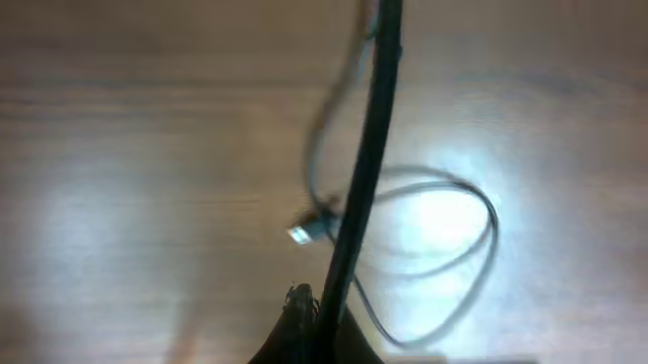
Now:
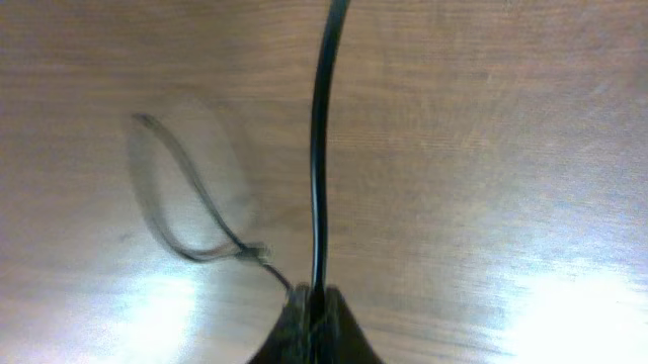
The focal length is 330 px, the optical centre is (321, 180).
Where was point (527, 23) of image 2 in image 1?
out of view
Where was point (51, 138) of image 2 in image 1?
out of view
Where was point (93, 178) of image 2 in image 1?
out of view
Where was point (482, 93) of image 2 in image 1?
out of view
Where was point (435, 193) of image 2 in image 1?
out of view
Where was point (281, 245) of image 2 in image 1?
out of view
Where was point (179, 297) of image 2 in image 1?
out of view
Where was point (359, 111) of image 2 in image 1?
out of view
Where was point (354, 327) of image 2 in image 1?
on the gripper
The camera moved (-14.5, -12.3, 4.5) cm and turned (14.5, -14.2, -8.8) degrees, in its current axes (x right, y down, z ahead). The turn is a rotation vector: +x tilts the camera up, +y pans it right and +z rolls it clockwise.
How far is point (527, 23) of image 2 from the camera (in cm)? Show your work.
Match in image 1: out of view, so can't triangulate
Depth by eye ≈ 14.7 cm
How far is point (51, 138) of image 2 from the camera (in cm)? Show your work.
Match in image 1: out of view, so can't triangulate
Depth by eye ≈ 23.5 cm
